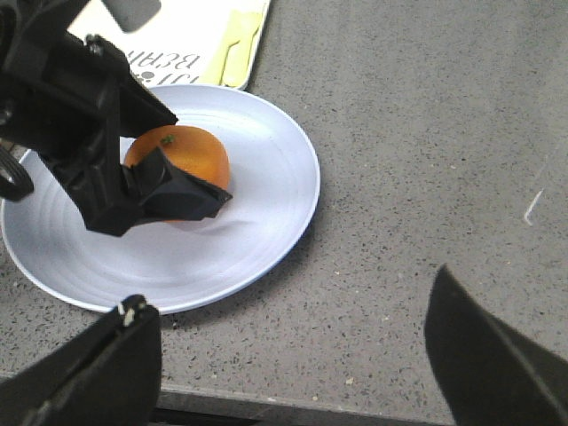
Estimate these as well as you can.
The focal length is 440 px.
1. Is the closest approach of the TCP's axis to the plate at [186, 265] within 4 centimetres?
No.
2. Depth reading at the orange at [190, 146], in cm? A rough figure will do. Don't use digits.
Thirty-one centimetres.
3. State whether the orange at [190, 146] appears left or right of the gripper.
Left.
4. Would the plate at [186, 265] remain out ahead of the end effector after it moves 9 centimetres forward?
Yes.
